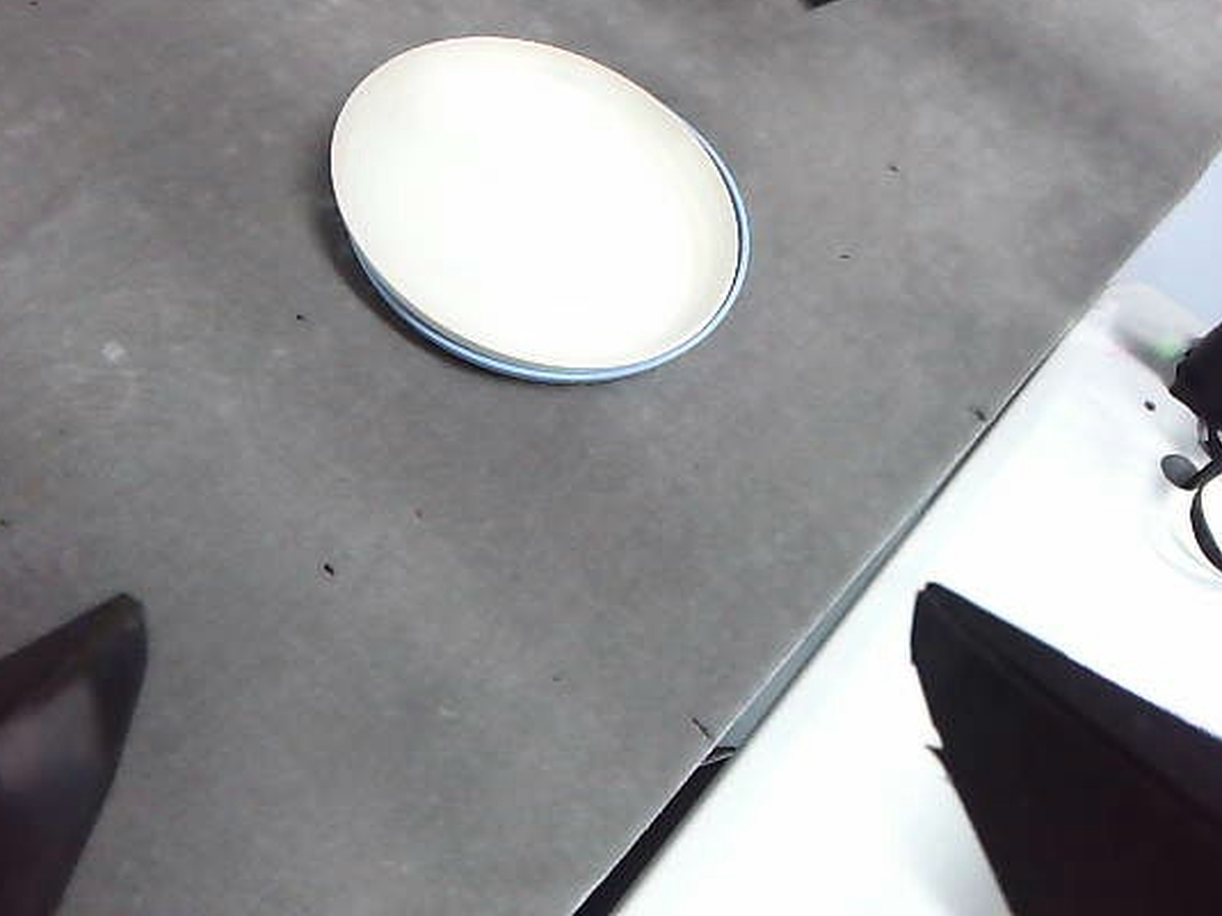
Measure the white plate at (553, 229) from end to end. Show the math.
Physical span ≈ 20.6 cm
Endpoints: (340, 115), (724, 307)
Apparent span = sqrt((724 - 340)^2 + (307 - 115)^2) = 429 px
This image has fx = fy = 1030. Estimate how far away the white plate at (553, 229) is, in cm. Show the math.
Distance from the camera = focal length * physical span / apparent span = 1030 * 20.6 / 429 = 49.5 cm
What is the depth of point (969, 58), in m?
0.664
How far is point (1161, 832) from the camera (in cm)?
8.0
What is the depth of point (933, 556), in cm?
46.3
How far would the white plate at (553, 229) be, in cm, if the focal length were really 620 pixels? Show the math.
Distance from the camera = focal length * physical span / apparent span = 620 * 20.6 / 429 = 29.8 cm
